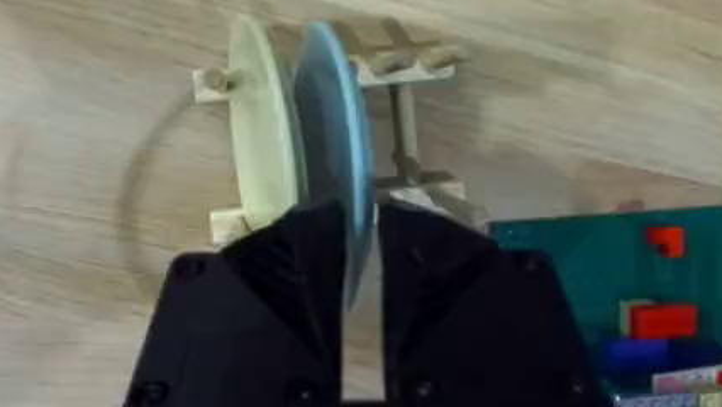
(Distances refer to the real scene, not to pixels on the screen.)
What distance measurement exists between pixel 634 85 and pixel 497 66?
80mm

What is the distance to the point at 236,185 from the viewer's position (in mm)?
310

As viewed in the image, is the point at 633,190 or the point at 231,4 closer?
the point at 231,4

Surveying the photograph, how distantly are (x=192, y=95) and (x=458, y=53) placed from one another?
0.430ft

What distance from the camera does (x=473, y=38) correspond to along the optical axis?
0.320m

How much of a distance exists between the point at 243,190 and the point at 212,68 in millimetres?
60

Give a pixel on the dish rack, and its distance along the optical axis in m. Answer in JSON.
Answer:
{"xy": [404, 117], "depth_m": 0.317}

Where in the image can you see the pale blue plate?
[334, 133]

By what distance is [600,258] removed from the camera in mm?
345

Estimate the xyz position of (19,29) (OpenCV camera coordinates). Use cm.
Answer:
(-15.9, -8.1, 28.4)

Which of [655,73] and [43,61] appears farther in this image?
[655,73]

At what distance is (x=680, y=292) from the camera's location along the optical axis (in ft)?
1.162

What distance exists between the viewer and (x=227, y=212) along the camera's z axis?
30.0cm

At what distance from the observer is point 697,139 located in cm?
35.0

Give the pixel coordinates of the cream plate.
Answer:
(256,117)

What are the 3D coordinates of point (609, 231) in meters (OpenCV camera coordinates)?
(0.137, 0.015, 0.345)

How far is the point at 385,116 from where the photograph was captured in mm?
319

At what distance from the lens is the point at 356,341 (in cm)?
33.0

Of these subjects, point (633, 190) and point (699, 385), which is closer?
point (699, 385)

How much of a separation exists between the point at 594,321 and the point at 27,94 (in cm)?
31.4
